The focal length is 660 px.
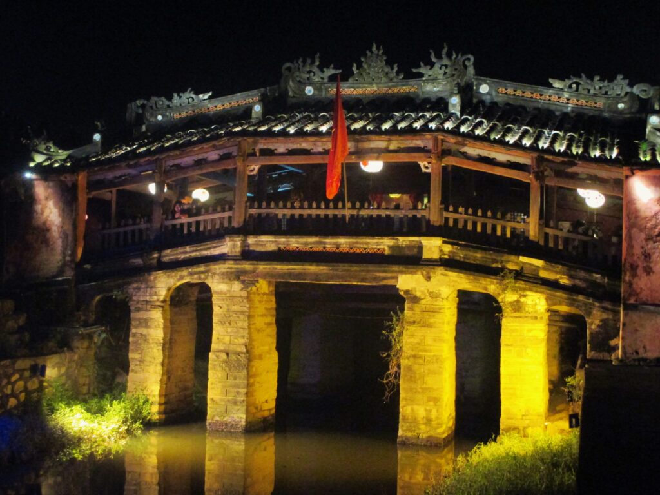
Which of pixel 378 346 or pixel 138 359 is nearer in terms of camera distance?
pixel 138 359

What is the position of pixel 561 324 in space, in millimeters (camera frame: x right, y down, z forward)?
(5637, 1874, 16078)

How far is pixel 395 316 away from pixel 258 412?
3.86 metres

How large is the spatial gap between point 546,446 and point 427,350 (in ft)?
11.4

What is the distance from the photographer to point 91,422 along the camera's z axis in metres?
14.8

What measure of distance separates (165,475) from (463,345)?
8685mm

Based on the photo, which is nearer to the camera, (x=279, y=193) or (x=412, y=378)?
(x=412, y=378)

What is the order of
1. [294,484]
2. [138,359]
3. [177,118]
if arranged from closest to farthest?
[294,484]
[138,359]
[177,118]

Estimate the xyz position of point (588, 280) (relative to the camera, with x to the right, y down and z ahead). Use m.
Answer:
(5.07, 0.65, 12.99)

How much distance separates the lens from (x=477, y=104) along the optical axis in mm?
16453

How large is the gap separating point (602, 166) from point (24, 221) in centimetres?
1456

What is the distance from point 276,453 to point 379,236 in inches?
200

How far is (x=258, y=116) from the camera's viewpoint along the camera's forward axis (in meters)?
17.2

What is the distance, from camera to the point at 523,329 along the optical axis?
13.6 m

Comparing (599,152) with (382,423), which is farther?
(382,423)

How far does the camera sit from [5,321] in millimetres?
14648

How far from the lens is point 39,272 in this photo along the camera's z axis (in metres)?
17.7

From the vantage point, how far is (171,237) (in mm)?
16344

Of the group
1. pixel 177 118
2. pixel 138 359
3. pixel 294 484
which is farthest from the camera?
pixel 177 118

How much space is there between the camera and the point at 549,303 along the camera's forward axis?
526 inches

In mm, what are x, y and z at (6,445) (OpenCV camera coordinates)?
(-6134, 3753, 12516)

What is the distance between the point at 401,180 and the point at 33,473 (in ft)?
37.8

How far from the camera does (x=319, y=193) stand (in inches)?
733
